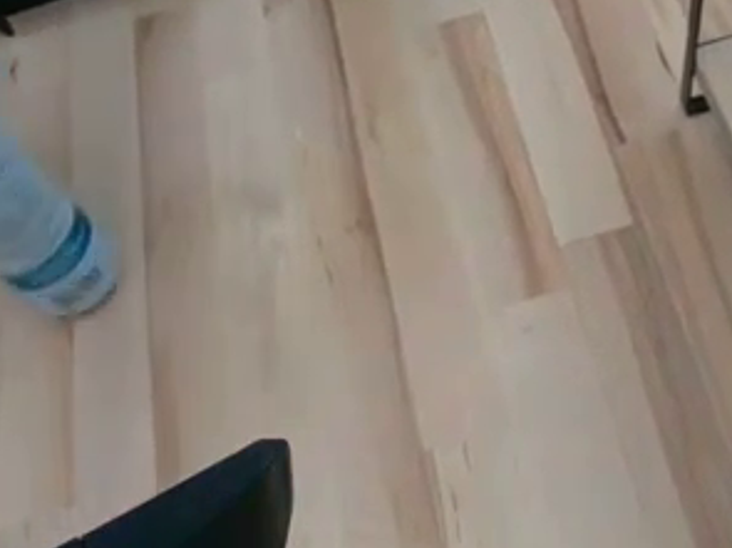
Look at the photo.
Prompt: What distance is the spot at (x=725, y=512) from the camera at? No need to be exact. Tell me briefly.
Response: The spot at (x=725, y=512) is at a depth of 13in.

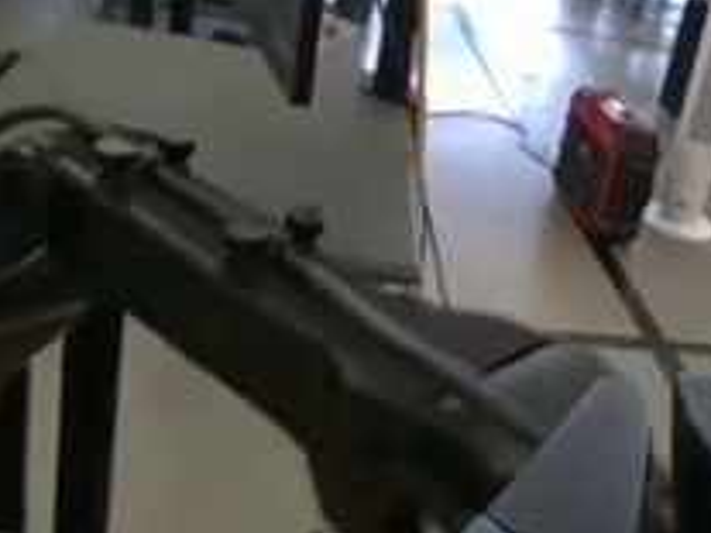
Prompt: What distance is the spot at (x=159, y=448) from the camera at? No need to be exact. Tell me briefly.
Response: The spot at (x=159, y=448) is at a depth of 96in.

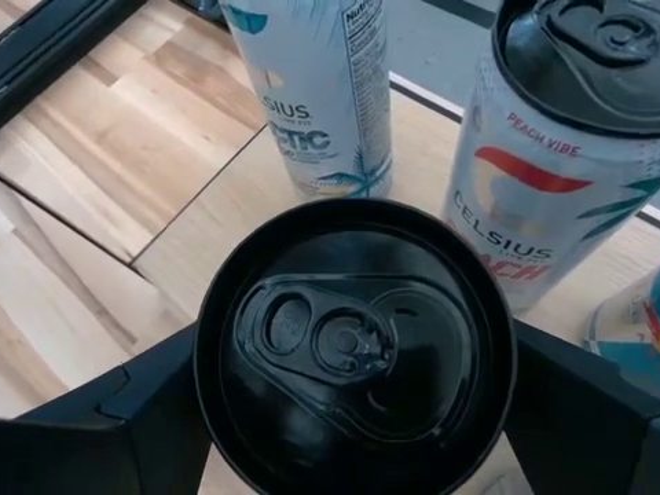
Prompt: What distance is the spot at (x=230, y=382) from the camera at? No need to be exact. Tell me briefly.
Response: The spot at (x=230, y=382) is at a depth of 3in.

